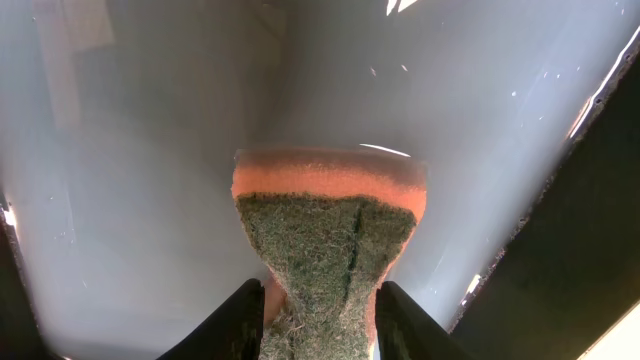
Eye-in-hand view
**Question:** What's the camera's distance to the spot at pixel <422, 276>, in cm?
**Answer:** around 11.9 centimetres

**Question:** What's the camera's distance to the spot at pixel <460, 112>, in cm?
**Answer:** around 8.9 centimetres

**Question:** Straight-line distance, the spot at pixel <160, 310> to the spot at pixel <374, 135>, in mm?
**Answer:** around 113 millimetres

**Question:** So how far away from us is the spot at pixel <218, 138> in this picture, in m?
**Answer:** around 0.095 metres

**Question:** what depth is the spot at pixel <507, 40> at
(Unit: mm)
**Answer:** around 79 millimetres

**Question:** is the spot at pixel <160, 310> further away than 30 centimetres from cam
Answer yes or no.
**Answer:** no

